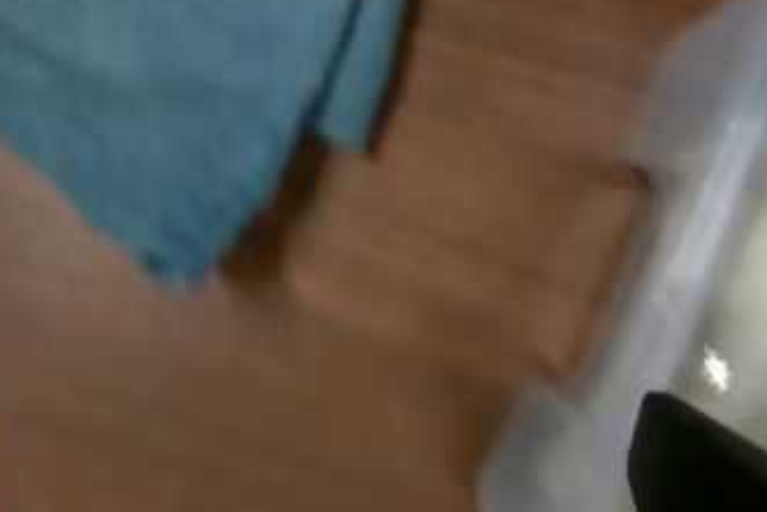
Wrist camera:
The blue garment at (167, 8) lies roughly 233 mm from the fingertips.
